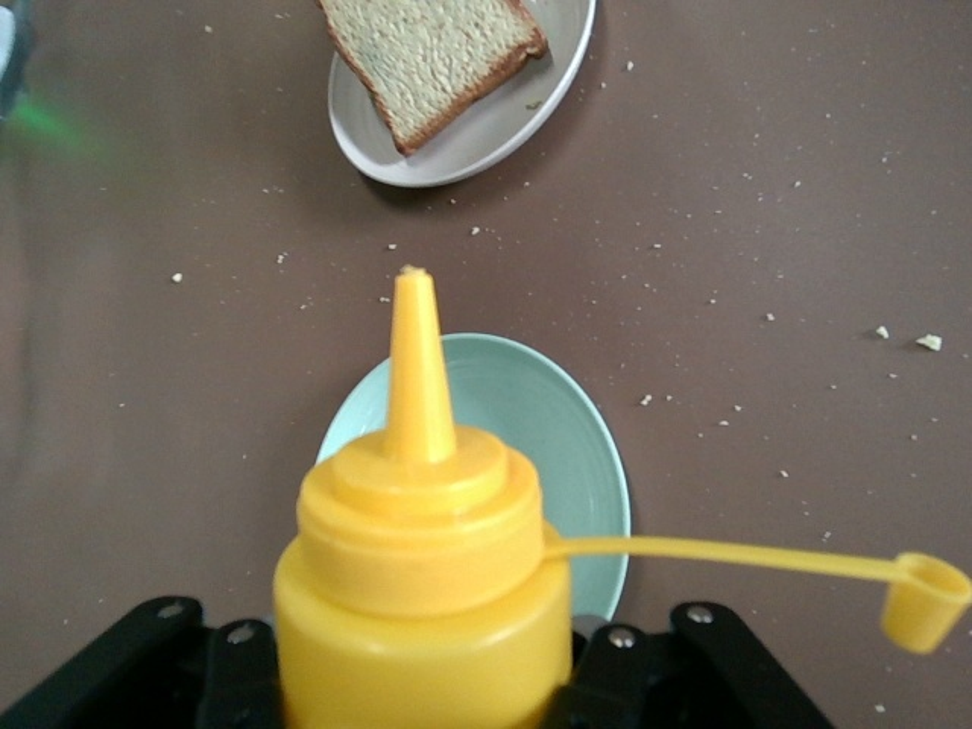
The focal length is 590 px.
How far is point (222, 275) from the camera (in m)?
0.482
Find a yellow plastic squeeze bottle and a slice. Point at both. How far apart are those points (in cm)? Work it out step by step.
Yellow plastic squeeze bottle: at (422, 606), depth: about 8.5 cm
Slice: at (427, 56), depth: about 37.7 cm
Gap in the image plane: about 23.7 cm
Depth gap = 37.7 - 8.5 = 29.2 cm
Total distance = sqrt(gap in the image plane^2 + depth gap^2) = sqrt(23.7^2 + 29.2^2) = 37.6 cm
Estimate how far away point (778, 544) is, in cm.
26.3
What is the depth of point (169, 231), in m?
0.529
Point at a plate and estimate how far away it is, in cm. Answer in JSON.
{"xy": [501, 120], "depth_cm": 37.1}
